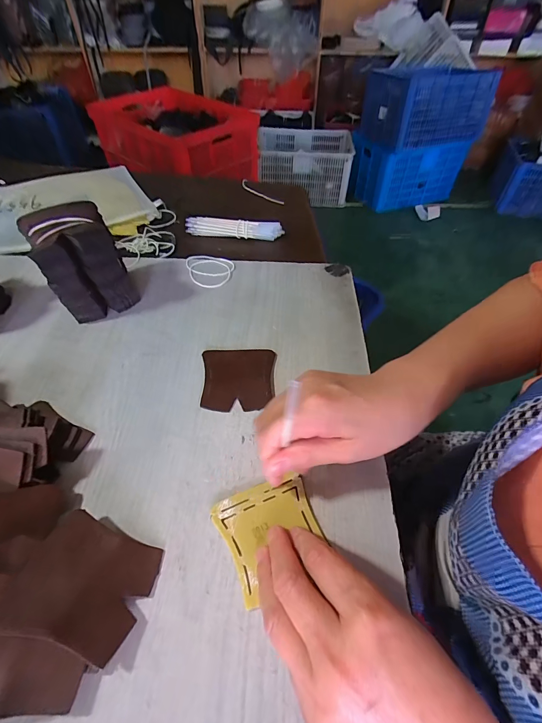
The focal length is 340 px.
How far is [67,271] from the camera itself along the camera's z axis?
35.6 cm

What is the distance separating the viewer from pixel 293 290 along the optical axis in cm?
45.3

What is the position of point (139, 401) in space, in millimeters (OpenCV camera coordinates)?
(-128, 40, 334)

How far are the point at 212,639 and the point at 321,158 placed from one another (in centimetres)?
247.3

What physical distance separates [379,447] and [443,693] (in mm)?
127

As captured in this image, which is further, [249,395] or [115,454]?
[249,395]

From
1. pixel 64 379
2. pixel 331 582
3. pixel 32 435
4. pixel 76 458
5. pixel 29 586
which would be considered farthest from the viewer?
pixel 64 379

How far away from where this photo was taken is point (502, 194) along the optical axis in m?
2.215

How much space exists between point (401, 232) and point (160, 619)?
2.362 m

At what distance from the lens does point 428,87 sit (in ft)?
6.075

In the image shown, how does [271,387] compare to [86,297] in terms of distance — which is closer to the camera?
[271,387]

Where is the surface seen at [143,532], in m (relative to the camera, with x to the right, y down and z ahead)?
(-0.096, 0.129, 0.252)

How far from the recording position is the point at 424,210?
2349 mm

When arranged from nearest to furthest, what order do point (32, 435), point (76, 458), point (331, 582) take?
point (331, 582)
point (32, 435)
point (76, 458)

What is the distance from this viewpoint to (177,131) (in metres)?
1.910

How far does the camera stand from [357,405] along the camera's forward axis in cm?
22.4

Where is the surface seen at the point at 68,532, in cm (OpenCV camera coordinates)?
(-14.1, 12.0, 23.4)

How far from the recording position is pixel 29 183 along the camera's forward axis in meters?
0.618

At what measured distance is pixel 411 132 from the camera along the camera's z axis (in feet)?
6.527

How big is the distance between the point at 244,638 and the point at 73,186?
28.44 inches

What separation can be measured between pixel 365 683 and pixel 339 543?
0.317 ft

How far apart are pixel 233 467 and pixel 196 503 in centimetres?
4.1

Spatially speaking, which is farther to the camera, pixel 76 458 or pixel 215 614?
pixel 76 458
